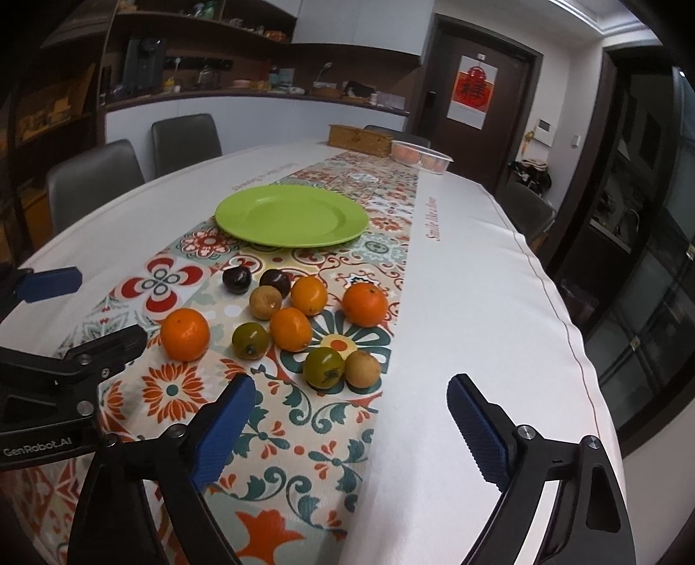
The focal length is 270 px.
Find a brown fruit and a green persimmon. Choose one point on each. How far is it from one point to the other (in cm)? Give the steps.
Brown fruit: at (363, 368), depth ≈ 17.9 cm
Green persimmon: at (324, 367), depth ≈ 17.2 cm
Offset in the image plane ≈ 2.6 cm
Depth offset = 17.9 - 17.2 = 0.7 cm
Total distance = sqrt(offset in the image plane^2 + depth offset^2) = sqrt(2.6^2 + 0.7^2) = 2.7 cm
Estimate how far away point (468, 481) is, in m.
0.141
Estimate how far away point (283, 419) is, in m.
0.159
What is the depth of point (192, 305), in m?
0.216
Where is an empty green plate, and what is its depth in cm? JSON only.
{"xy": [292, 215], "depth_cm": 37.5}
